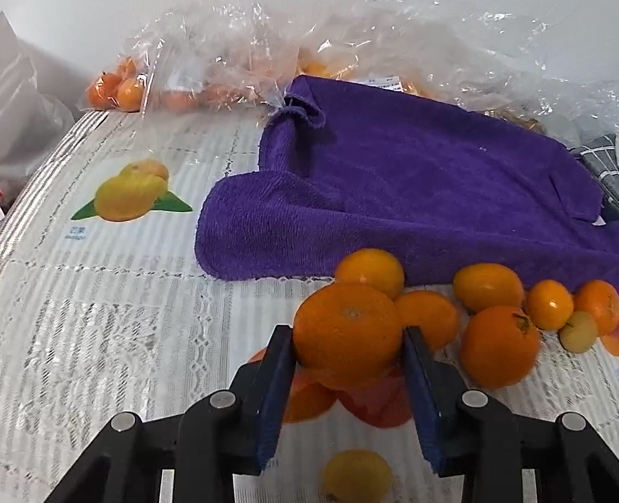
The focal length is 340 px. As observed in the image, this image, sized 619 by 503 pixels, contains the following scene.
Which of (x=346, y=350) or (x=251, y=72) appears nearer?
(x=346, y=350)

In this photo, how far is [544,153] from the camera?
1.036 feet

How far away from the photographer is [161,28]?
259 millimetres

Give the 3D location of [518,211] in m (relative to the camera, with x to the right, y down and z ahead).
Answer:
(0.179, -0.035, 0.253)

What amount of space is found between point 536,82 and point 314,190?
338 millimetres

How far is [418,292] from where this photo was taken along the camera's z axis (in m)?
0.16

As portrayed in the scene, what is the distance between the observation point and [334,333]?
4.21 inches

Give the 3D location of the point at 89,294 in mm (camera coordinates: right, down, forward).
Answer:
(-121, 23, 157)

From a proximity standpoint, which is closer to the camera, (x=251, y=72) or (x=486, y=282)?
(x=486, y=282)

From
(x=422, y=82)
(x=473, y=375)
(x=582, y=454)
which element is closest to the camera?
(x=582, y=454)

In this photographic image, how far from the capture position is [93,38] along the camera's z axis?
1.076 ft

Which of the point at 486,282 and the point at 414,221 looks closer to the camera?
the point at 486,282

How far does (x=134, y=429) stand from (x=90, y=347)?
9.7cm

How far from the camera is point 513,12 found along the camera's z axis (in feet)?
1.02

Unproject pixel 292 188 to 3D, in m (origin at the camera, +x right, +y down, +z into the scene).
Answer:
(-0.009, -0.032, 0.174)

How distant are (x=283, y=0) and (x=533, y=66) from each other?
31.9cm

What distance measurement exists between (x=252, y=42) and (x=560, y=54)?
0.44 metres

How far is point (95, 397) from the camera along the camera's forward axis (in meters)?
0.12

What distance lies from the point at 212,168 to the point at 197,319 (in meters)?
0.13

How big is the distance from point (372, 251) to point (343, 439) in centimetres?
9.1

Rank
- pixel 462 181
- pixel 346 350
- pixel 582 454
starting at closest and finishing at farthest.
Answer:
pixel 582 454, pixel 346 350, pixel 462 181

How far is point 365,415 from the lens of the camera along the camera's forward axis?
137 millimetres

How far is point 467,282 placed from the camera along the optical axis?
0.566 feet
